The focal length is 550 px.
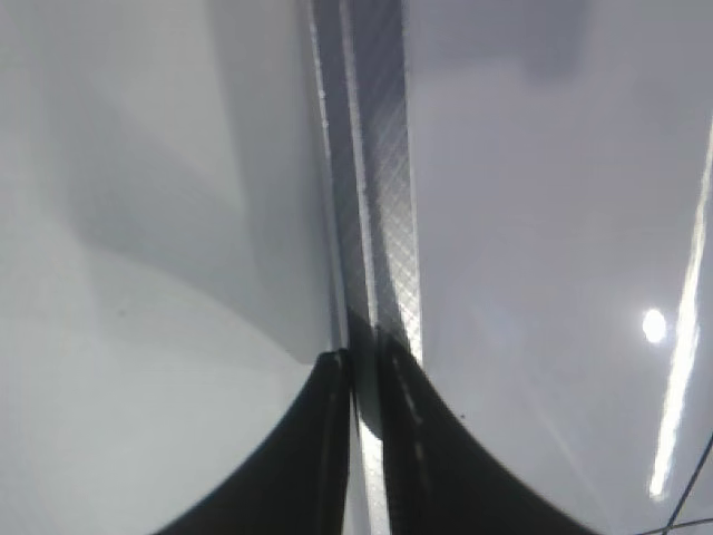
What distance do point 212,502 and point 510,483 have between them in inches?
1.51

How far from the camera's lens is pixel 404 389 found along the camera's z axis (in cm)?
9.8

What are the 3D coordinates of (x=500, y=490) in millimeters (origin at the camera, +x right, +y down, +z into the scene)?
(18, 31, 70)

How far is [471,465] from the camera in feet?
0.251

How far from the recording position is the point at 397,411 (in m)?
0.094

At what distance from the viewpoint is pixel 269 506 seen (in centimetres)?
6.6

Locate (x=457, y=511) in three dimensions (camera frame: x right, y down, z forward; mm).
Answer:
(12, 31, 65)

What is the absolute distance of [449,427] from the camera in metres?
0.088

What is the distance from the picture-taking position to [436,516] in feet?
0.211

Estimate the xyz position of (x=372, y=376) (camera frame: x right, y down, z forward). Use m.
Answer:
(0.004, 0.028, 0.123)

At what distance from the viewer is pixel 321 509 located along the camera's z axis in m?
0.065

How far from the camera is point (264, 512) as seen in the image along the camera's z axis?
0.065 m

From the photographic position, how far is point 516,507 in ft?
0.217
